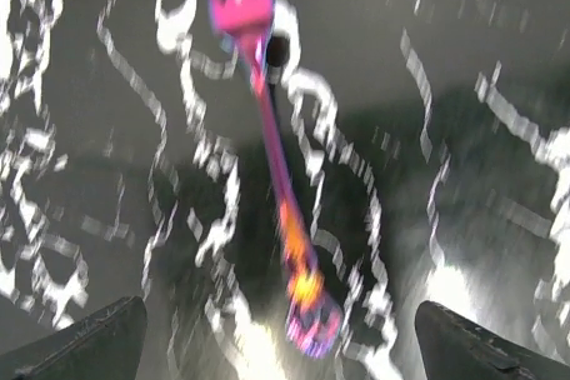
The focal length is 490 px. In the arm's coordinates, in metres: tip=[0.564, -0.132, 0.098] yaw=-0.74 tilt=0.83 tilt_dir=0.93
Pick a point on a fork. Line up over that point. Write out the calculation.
Fork: at (241, 11)
Where the gripper would land: (299, 288)
Gap right in the picture ~ -0.024 m
Gap up in the picture ~ 0.119 m
Picture right, in the arm's axes = (cos(yaw), sin(yaw)) = (cos(-0.74), sin(-0.74)) = (0.738, -0.674)
Picture up, in the arm's axes = (-sin(yaw), cos(yaw)) = (0.674, 0.738)
Move = gap right * picture right + gap up * picture up = -0.024 * (0.738, -0.674) + 0.119 * (0.674, 0.738) = (0.062, 0.104) m
Target = tip + move = (0.564, -0.132) + (0.062, 0.104) = (0.626, -0.028) m
Length of the move = sqrt(0.062**2 + 0.104**2) = 0.121 m
Lined up already (within 0.02 m)? 0.121 >= 0.02, so no
